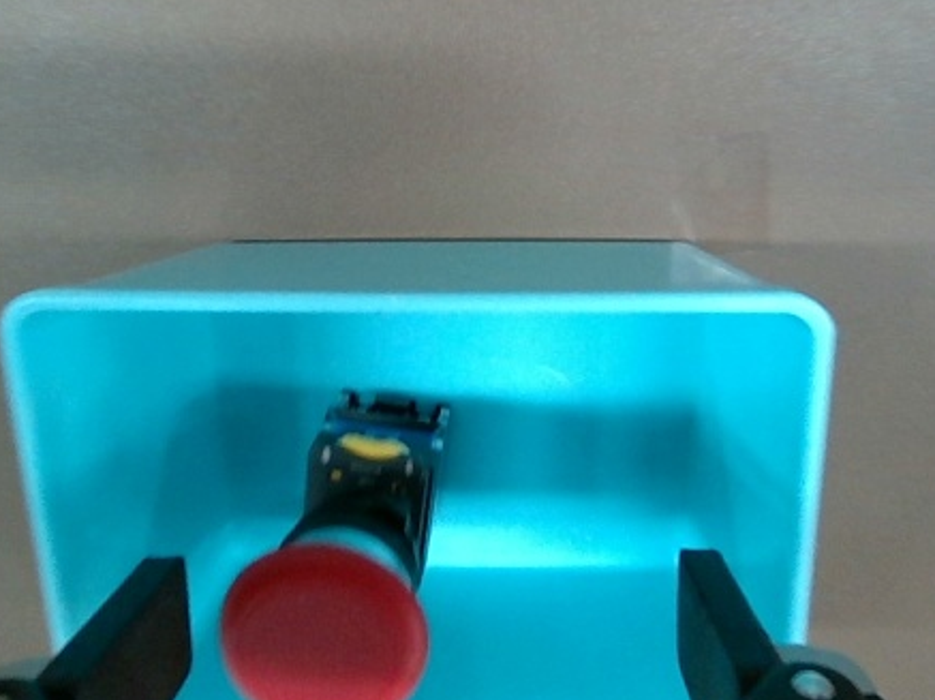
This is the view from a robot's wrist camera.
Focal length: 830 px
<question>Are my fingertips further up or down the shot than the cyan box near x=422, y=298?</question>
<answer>down</answer>
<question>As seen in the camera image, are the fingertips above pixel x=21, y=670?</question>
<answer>yes</answer>
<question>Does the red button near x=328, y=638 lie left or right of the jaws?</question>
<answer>left</answer>
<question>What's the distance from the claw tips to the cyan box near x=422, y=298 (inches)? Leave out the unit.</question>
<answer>2.2</answer>
